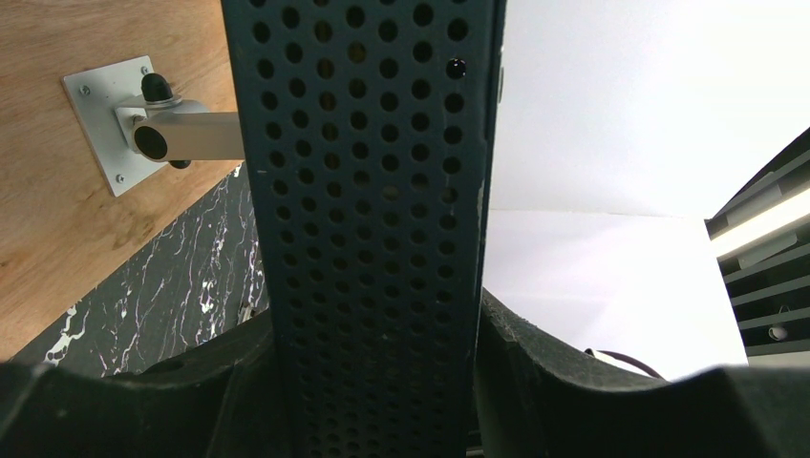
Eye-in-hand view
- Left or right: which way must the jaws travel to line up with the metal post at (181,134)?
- Left!
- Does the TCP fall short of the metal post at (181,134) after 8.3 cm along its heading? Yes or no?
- Yes.
